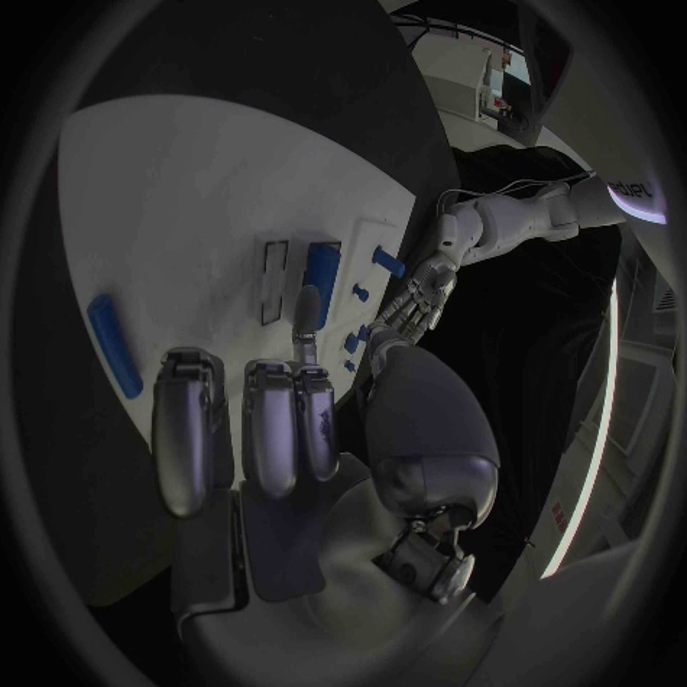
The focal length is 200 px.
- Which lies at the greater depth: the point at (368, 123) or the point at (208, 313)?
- the point at (368, 123)
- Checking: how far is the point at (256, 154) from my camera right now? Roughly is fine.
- 88 mm
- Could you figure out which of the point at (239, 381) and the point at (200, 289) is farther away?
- the point at (239, 381)
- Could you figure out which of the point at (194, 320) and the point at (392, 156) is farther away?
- the point at (392, 156)
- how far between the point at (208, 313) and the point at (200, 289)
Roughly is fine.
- 17 mm
